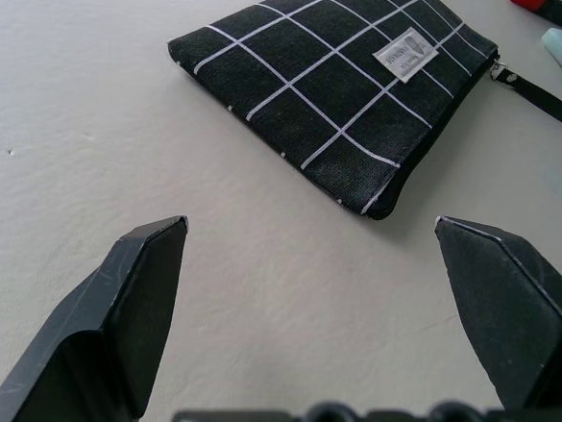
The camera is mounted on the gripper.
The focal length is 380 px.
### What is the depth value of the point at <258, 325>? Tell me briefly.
It's about 136 millimeters away.

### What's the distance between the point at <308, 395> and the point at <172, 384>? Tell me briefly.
Roughly 45 millimeters in a straight line.

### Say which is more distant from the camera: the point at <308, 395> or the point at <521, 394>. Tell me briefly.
The point at <308, 395> is more distant.

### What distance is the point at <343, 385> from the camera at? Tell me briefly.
It's about 133 millimeters away.

